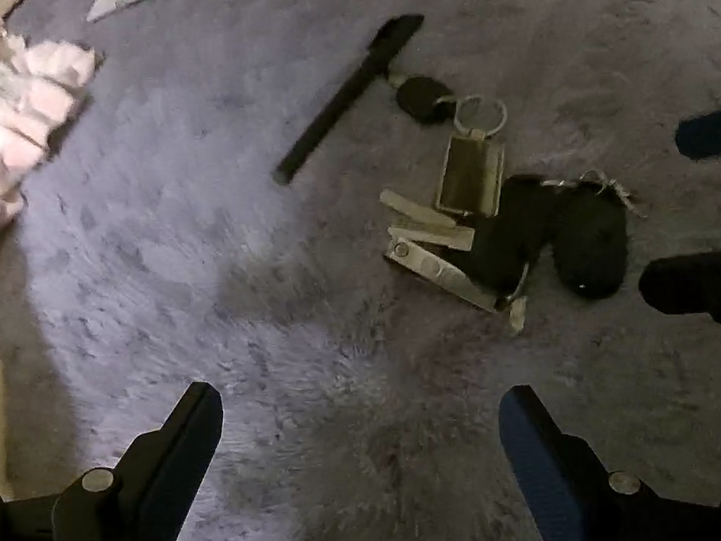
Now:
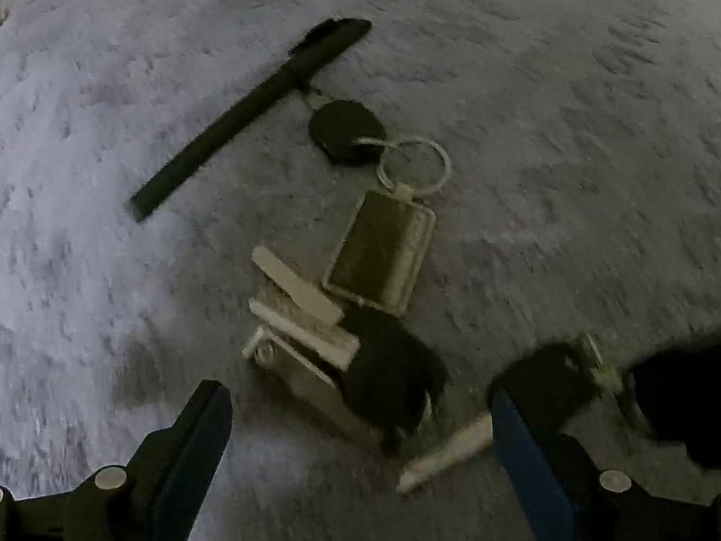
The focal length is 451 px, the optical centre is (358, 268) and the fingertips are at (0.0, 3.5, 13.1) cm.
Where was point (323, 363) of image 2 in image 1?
[450, 253]
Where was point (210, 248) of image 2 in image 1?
[345, 193]
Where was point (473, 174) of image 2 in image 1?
[523, 115]
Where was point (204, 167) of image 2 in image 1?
[325, 139]
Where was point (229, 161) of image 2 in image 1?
[343, 132]
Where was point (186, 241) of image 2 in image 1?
[325, 191]
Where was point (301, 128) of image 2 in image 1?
[390, 101]
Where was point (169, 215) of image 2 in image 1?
[308, 175]
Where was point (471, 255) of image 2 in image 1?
[534, 172]
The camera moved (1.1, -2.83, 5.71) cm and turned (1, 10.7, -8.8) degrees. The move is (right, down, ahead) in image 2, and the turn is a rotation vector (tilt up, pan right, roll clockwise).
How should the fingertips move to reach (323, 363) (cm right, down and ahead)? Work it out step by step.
Match in image 1: (450, 253)
Lens distortion: small
Corrected for the turn = (450, 253) rotated by (-1, -10.7, 8.8) degrees = (365, 269)
Shift in y = 269 − 363 = -94 px
Pixels from centre = 269 − 268 = 1 px
Depth = (focal length × move down − pixels from centre × move ahead) ÷ shift = (451 × (-2.83) − 1 × 5.71) ÷ (-94) = (-1276.33 − 5.71) ÷ (-94) = -1282.04 ÷ (-94) = 13.6 cm
Right of the camera = (x − centre x) × depth ÷ focal length = (323 − 358) × 13.6 ÷ 451 = -1.1 cm
Down from the camera = (y − centre y) × depth ÷ focal length = (363 − 268) × 13.6 ÷ 451 = 2.9 cm
Offset = (right, down, depth) − fingertips = (-1.1, 2.9, 13.6) − (0.0, 3.5, 13.1) = (-1.1, -0.6, 0.5) cm
If I closed now, would that point be between the fingertips? maybe
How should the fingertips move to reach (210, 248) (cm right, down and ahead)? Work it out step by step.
Match in image 1: (345, 193)
Lens distortion: too large to triangulate
Depth by eye ≈ 14.9 cm
Right of the camera ≈ -5.1 cm
Down from the camera ≈ -0.7 cm
Offset = (right, down, depth) − fingertips = (-5.1, -0.7, 14.9) − (0.0, 3.5, 13.1) = (-5.1, -4.2, 1.8) cm
If I closed now, would that point be between the fingertips? no
